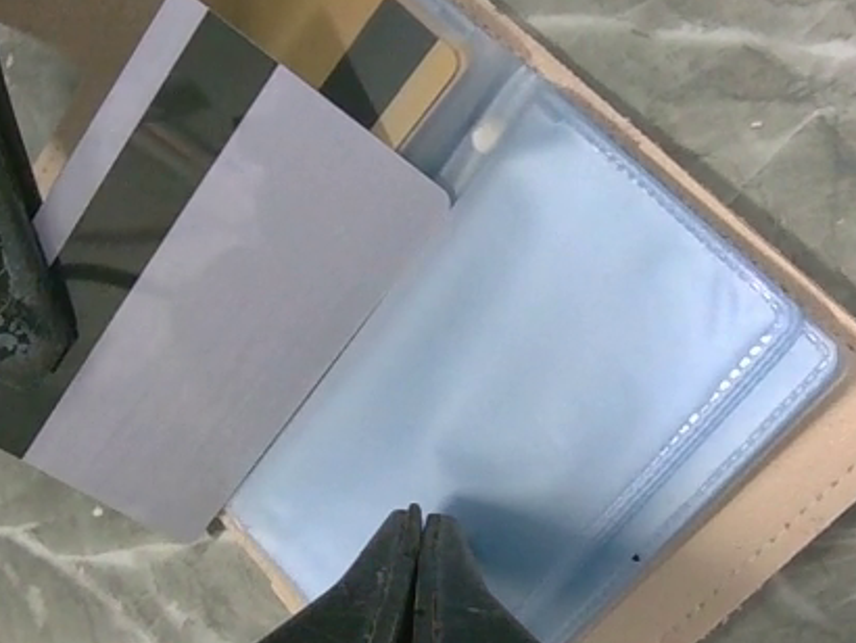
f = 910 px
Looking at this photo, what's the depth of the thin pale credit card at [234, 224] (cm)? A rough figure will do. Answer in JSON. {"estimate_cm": 15}
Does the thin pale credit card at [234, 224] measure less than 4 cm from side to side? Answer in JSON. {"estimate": false}
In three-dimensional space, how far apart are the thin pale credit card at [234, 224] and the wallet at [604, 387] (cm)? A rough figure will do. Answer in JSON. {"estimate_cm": 7}
